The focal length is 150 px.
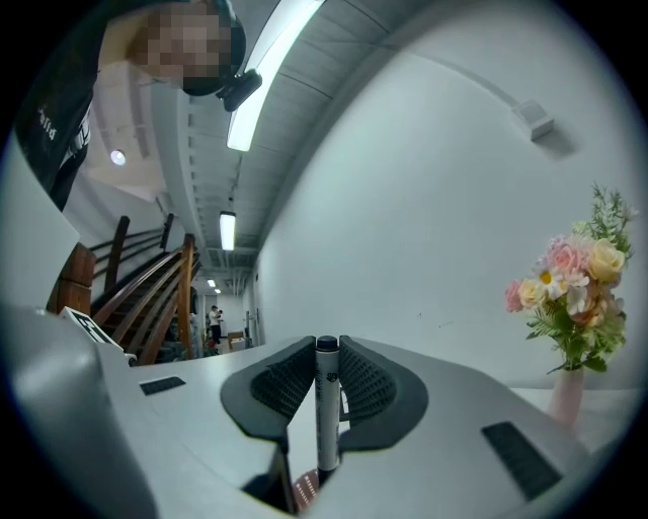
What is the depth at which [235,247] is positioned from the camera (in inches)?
114.98

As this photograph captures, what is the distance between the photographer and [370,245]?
0.598 m

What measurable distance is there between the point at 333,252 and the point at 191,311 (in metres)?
3.485

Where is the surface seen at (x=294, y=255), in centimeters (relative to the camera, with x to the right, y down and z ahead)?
(-27.8, -4.1, 128.4)

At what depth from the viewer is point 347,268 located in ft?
2.317

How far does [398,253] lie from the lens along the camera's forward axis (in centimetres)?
49.0

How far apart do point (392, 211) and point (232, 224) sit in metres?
2.155

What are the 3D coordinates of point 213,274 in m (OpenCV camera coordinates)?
(-3.028, 0.356, 3.533)

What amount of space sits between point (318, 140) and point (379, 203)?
0.917 meters

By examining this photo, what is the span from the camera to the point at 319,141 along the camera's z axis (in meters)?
1.020

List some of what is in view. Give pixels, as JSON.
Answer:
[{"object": "marker", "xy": [325, 405]}]

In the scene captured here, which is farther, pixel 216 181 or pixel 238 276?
pixel 238 276

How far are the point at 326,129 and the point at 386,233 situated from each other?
3.269ft

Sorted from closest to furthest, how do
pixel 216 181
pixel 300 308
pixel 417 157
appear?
pixel 417 157 → pixel 300 308 → pixel 216 181

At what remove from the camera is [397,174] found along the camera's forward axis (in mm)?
488

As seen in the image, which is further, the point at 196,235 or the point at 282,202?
the point at 196,235

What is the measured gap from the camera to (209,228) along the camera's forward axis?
2.449 m

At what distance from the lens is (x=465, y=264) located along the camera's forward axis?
31.5 cm
